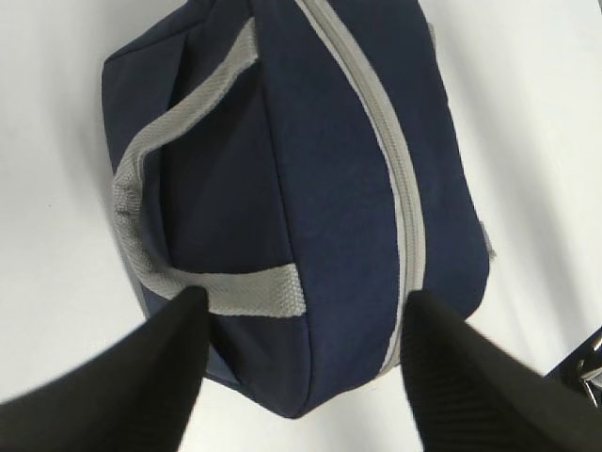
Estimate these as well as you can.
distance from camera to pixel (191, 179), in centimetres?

about 20.4 cm

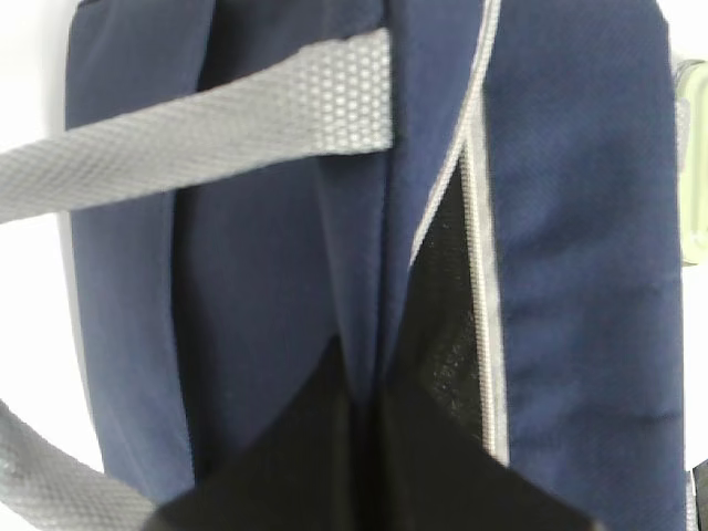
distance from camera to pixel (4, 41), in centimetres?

about 24.9 cm

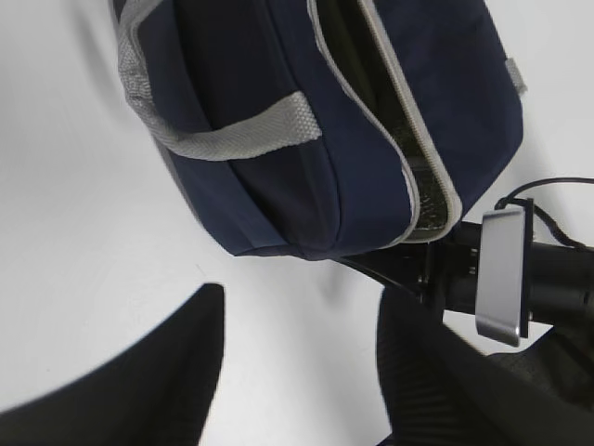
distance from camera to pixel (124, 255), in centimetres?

about 35.9 cm

